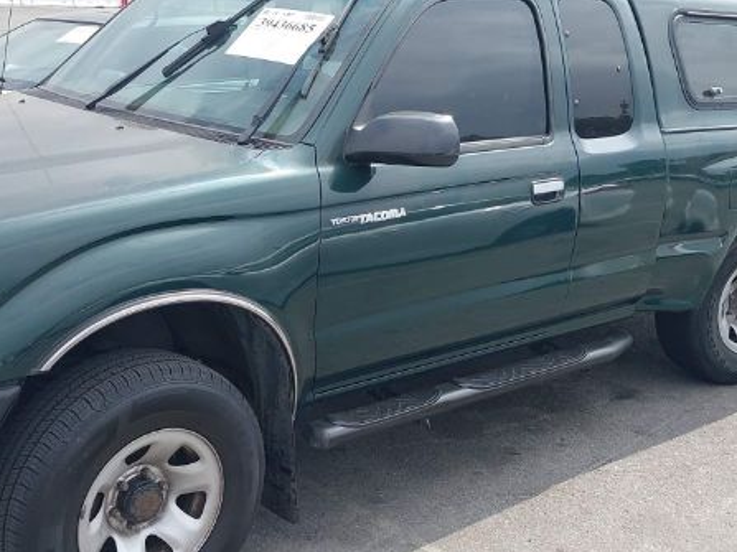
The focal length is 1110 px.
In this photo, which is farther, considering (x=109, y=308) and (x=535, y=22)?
(x=535, y=22)

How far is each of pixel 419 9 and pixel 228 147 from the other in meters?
0.87

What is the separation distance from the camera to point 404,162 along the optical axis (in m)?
3.34

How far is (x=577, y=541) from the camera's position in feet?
12.7

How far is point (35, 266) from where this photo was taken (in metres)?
2.77

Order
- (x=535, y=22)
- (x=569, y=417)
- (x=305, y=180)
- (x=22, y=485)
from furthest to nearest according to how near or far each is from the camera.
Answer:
1. (x=569, y=417)
2. (x=535, y=22)
3. (x=305, y=180)
4. (x=22, y=485)

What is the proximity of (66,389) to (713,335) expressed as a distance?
3327mm

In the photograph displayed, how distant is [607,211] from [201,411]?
1.96 metres

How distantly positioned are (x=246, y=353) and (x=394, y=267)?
0.57 meters

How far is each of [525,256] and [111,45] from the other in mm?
1824

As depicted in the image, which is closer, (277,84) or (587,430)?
(277,84)

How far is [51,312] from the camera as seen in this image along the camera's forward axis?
278cm

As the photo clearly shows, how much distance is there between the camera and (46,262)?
2.79 meters

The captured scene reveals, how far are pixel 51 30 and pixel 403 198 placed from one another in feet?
17.2

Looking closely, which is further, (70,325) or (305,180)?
(305,180)

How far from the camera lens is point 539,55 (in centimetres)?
415

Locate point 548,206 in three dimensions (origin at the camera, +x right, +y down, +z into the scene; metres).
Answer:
(0.65, -0.25, 4.07)

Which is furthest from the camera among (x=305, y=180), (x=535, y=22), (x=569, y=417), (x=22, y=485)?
(x=569, y=417)

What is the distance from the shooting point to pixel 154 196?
9.94ft

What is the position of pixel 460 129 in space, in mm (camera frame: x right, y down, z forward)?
(313, -501, 3842)

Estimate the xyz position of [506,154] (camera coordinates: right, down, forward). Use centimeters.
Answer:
(48, -43, 395)

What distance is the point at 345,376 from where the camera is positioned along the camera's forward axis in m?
3.66

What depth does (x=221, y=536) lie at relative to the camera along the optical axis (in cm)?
326
